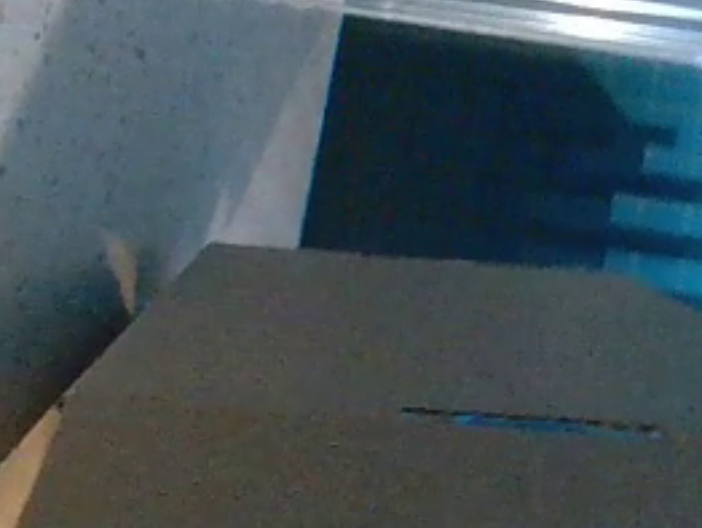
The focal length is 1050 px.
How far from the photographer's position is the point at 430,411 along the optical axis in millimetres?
167

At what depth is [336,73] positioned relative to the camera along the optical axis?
31.53 inches

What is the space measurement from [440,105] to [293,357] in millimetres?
617

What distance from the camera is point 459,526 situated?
13.8 cm

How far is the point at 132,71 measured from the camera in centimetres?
30.3

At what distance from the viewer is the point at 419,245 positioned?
0.767 m

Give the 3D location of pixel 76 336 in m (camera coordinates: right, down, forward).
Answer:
(-0.078, 0.020, 0.294)

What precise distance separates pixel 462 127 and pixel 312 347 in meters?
0.604

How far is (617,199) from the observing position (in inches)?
30.19

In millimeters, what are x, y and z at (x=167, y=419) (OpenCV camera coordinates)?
(-28, 23, 157)

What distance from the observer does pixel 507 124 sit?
0.784 metres

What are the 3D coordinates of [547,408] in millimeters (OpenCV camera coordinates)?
(32, 23, 171)

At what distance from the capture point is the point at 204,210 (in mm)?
425

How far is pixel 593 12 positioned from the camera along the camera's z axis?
2.555ft
